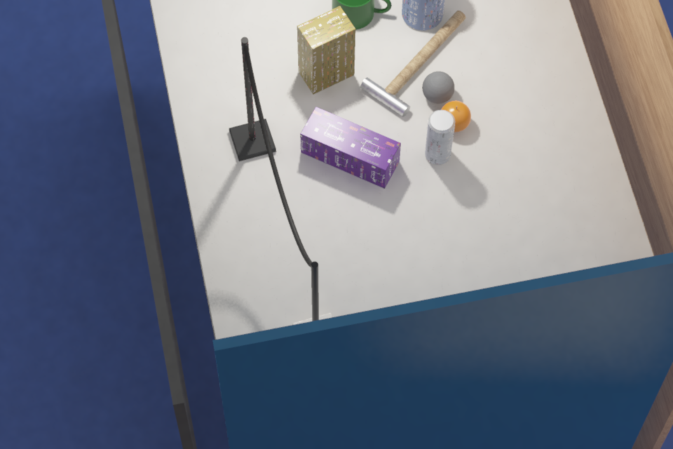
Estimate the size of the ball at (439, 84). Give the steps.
Actual size ≈ 6.5 cm
Edges: (431, 101), (445, 73)
Size in pixels = √((445 − 431)² + (101 − 73)²) = 31 px
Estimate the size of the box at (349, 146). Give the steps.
Actual size ≈ 20.0 cm
Edges: (304, 127), (396, 167)
Size in pixels = √((396 − 304)² + (167 − 127)²) = 100 px
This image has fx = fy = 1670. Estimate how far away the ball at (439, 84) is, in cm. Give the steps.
Distance from the camera = focal length × actual size / size in pixels = 1670 × 6.5 / 31 = 350.2 cm
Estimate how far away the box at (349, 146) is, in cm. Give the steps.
Distance from the camera = focal length × actual size / size in pixels = 1670 × 20.0 / 100 = 334.0 cm
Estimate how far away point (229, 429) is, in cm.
315.1
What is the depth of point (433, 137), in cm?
328.9
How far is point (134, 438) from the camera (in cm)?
403.6
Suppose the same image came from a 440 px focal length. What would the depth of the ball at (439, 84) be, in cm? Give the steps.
Distance from the camera = focal length × actual size / size in pixels = 440 × 6.5 / 31 = 92.3 cm
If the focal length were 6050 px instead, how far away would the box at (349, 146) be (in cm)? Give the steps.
Distance from the camera = focal length × actual size / size in pixels = 6050 × 20.0 / 100 = 1210.0 cm
